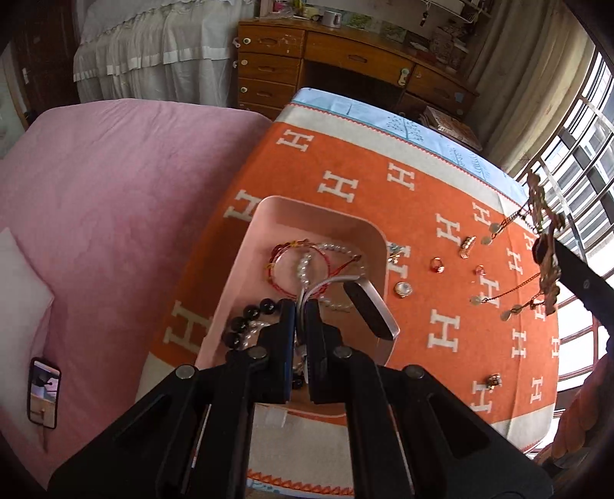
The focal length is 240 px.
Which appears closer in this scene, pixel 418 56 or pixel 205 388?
pixel 205 388

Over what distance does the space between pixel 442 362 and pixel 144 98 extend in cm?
175.9

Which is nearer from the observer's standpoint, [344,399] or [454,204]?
[344,399]

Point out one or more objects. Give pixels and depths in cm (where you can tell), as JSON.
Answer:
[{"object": "wooden desk", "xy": [345, 65], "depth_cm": 85.2}, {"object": "phone", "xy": [44, 392]}, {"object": "pearl clip", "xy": [467, 246], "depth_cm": 28.3}, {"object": "red cord bracelet", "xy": [284, 265]}, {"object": "silver bangle", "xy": [365, 303]}, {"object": "pearl strand", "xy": [305, 265]}]

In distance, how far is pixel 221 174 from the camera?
18.17 inches

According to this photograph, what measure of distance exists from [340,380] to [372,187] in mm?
286

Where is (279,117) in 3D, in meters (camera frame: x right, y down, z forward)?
(-0.038, -0.216, 0.373)

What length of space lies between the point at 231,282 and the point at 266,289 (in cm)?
4.6

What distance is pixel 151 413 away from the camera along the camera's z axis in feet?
0.147

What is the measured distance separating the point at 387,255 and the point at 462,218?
0.217 meters

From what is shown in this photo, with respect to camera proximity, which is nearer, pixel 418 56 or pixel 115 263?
pixel 115 263

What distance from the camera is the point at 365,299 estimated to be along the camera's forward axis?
0.398 ft

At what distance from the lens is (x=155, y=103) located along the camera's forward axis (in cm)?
59.0

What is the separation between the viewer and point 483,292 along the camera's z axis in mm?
252

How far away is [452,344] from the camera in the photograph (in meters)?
0.213

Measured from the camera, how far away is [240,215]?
26.4 cm

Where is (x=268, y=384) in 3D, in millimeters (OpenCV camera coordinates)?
(-11, 48, 68)

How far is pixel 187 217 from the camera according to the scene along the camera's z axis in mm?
403
